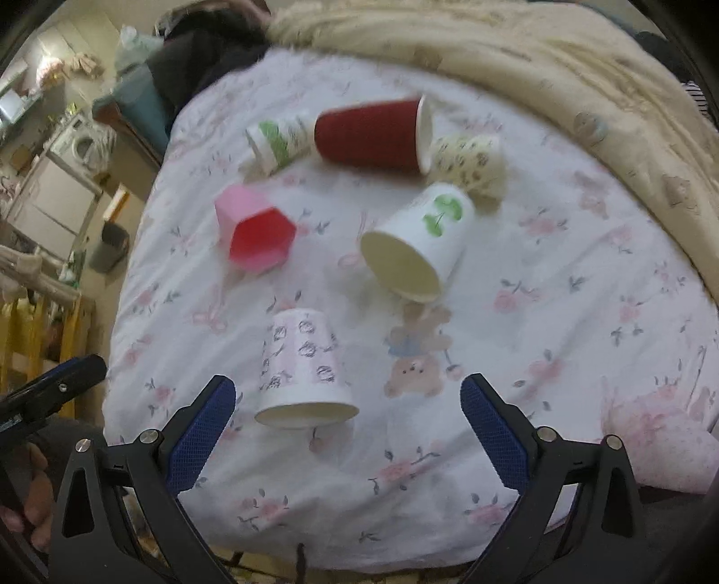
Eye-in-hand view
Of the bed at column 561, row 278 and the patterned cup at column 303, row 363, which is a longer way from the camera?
the bed
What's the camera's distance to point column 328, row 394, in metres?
about 0.151 m
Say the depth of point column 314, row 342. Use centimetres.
about 17.6 cm
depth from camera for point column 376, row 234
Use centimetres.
about 18.3 cm
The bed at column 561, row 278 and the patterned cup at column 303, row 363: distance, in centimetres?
about 22.6 cm
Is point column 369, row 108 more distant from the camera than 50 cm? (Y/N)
N
